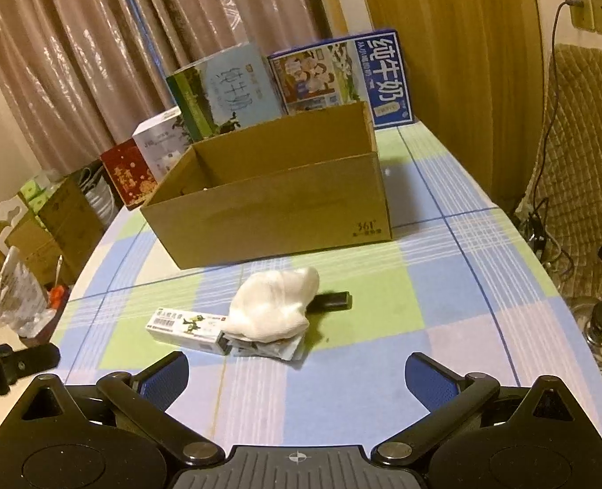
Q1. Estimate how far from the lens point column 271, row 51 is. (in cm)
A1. 137.8 cm.

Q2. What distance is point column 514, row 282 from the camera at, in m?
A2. 0.322 m.

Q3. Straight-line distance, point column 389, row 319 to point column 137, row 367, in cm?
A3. 32.9 cm.

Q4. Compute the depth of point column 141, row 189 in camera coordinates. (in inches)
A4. 30.2 in.

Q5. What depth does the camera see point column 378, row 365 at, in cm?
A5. 30.2 cm.

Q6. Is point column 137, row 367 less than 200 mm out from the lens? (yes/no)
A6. No.

